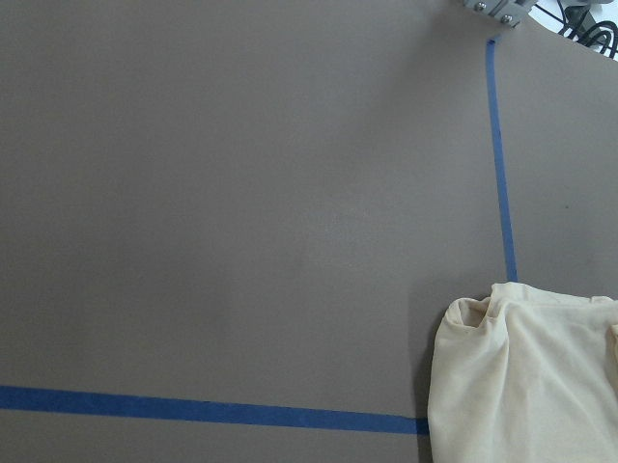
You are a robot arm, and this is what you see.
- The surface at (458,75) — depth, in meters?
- Looks like 0.396 m.
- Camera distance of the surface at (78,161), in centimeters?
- The surface at (78,161) sits about 25.0 cm away.
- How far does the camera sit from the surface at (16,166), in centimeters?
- It's about 23.7 cm away.
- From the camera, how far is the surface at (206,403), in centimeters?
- Roughly 23.3 cm from the viewpoint.
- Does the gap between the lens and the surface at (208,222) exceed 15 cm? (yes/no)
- yes
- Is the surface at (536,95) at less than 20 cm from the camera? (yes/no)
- no
